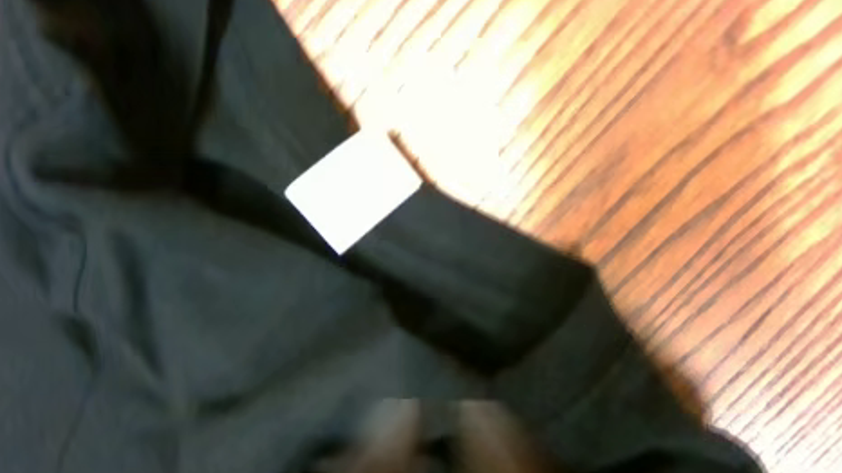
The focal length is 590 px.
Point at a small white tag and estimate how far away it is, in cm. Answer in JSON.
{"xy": [351, 190], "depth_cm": 19.8}
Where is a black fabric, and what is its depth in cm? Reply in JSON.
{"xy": [134, 352], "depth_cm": 20.4}
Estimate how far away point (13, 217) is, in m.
0.20
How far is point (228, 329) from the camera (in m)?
0.19
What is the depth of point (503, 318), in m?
0.19
